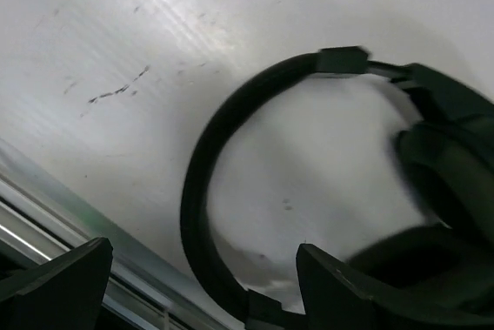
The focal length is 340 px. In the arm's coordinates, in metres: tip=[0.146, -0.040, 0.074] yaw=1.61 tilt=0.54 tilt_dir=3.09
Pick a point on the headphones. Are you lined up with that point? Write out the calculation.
Headphones: at (444, 153)
Where the gripper would land: (201, 213)
Offset right in the image ≈ 0.114 m
Offset up in the image ≈ 0.038 m
Image right, in the arm's axes = (cos(yaw), sin(yaw)) = (cos(1.61), sin(1.61)) = (-0.039, 0.999)
Image up, in the arm's axes = (-sin(yaw), cos(yaw)) = (-0.999, -0.039)
Move = offset right · image right + offset up · image up = 0.114 · (-0.039, 0.999) + 0.038 · (-0.999, -0.039) = (-0.042, 0.112) m
New position = tip + move = (0.146, -0.040) + (-0.042, 0.112) = (0.104, 0.072) m
Distance to move = √((-0.042)² + 0.112²) = 0.120 m
Lined up (within 0.02 m)? 0.120 ≥ 0.02, so no
